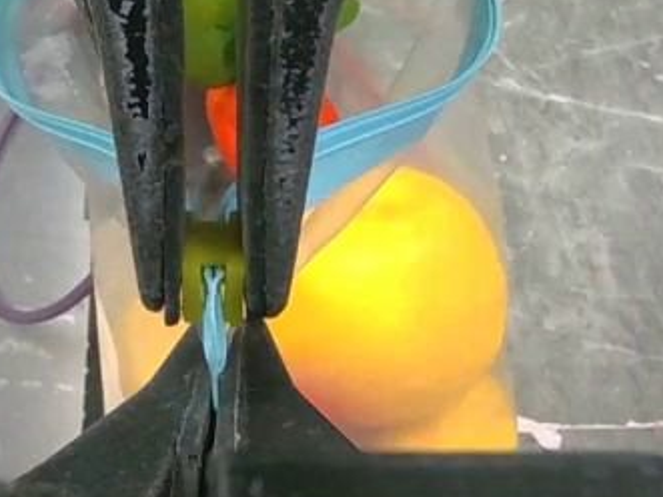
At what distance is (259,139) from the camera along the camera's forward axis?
9.6cm

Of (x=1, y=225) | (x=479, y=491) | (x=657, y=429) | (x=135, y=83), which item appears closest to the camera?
(x=479, y=491)

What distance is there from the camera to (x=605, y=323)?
46.9 centimetres

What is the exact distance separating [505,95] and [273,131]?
437 mm

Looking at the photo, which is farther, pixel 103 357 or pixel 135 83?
pixel 103 357

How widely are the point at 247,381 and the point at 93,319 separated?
405 millimetres

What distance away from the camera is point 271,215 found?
101mm

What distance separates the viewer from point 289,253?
0.105 m

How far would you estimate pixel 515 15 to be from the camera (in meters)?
0.525

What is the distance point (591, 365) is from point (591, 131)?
0.132 m

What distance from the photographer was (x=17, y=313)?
1.616 ft

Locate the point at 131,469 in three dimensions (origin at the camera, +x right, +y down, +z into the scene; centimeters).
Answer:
(-1.9, 2.1, 8.0)

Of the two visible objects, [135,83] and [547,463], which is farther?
[135,83]

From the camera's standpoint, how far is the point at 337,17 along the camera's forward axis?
91 mm

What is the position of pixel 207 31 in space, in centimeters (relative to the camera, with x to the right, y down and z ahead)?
(-1.4, -2.5, 9.8)

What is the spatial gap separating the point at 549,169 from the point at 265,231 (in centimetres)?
41.6

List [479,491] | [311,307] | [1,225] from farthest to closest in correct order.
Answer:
[1,225] > [311,307] > [479,491]

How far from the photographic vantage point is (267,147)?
0.315 ft

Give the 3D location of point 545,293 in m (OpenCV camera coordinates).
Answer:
(0.114, 0.024, 0.476)

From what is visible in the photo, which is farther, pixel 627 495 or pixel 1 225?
pixel 1 225

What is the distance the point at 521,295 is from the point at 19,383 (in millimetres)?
284

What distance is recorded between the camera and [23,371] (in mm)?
485

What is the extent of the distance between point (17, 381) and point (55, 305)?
1.88 inches
